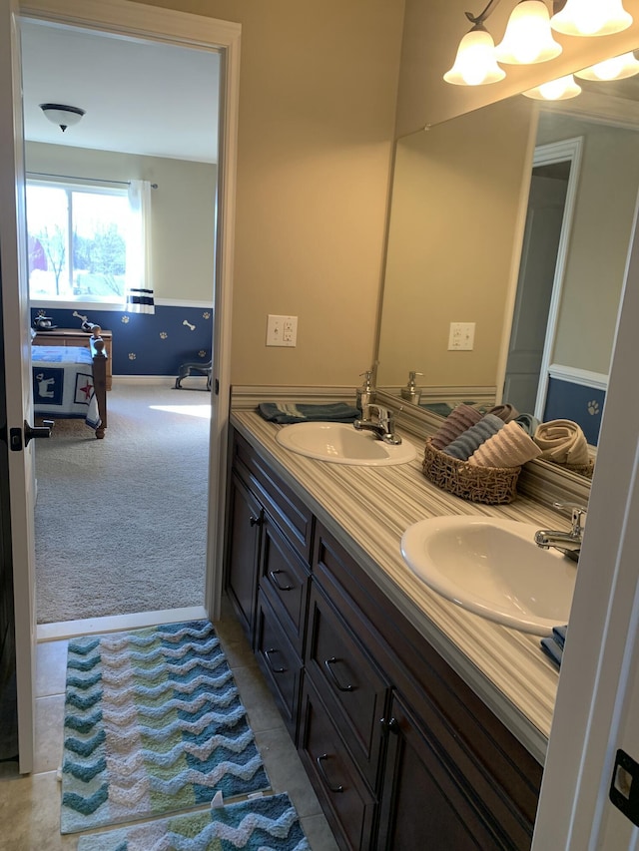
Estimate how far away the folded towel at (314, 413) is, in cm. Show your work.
Endpoints: (256, 413), (360, 413)
Physical size: about 38.2 cm
Size in the image = 360 - 256 = 104 px
Focal length: about 630 px
Depth = focal length * physical size / size in the image = 630 * 38.2 / 104 = 231.4 cm
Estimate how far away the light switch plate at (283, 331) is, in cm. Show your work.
Endpoints: (281, 314), (281, 347)
Physical size: about 12.5 cm
Size in the image = 347 - 314 = 33 px
Depth = focal length * physical size / size in the image = 630 * 12.5 / 33 = 238.6 cm
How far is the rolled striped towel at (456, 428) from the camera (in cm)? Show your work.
Endpoints: (431, 444), (477, 406)
Physical size: about 17.2 cm
Size in the image = sqrt((477 - 431)^2 + (444 - 406)^2) = 60 px
Depth = focal length * physical size / size in the image = 630 * 17.2 / 60 = 180.6 cm
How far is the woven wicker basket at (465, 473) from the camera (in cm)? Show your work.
Endpoints: (422, 465), (516, 491)
Physical size: about 24.6 cm
Size in the image = sqrt((516 - 422)^2 + (491 - 465)^2) = 98 px
Depth = focal length * physical size / size in the image = 630 * 24.6 / 98 = 158.1 cm
